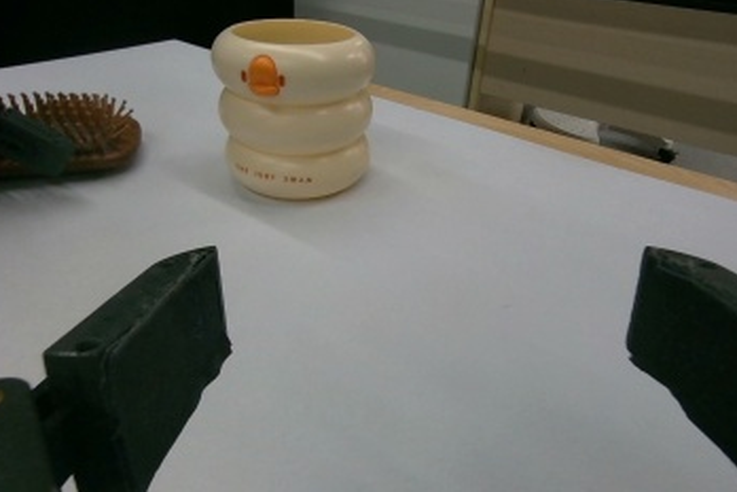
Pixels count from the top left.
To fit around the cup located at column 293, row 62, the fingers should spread 9.7 cm.
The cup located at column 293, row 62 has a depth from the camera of 25.6 cm.
